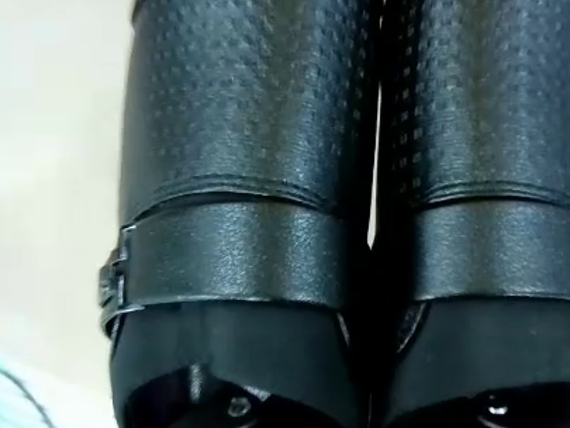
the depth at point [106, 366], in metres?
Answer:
Approx. 0.411 metres.
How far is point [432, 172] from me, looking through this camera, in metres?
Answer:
Approx. 0.108 metres.
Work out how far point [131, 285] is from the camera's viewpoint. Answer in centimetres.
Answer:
Approx. 10.9 centimetres.
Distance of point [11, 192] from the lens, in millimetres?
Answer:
Approx. 379 millimetres.
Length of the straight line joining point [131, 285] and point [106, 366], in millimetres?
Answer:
Approx. 345 millimetres.
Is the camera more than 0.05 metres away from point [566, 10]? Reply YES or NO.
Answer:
YES.
